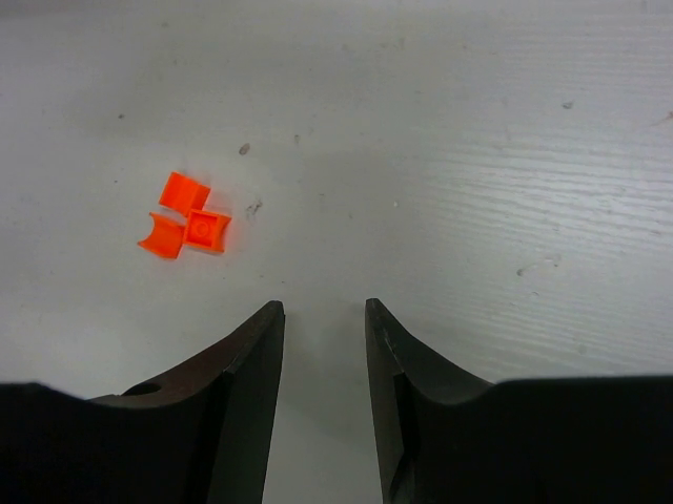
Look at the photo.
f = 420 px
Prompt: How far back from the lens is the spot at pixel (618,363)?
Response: roughly 14.1 centimeters

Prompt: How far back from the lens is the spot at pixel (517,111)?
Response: roughly 15.4 centimeters

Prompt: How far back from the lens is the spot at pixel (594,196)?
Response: roughly 14.6 centimeters

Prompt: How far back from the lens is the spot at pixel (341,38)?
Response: roughly 17.4 centimeters

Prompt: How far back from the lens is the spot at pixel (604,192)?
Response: roughly 14.5 centimeters

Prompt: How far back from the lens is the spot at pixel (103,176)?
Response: roughly 20.1 centimeters

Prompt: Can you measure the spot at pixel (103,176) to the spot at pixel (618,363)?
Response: roughly 23.2 centimeters

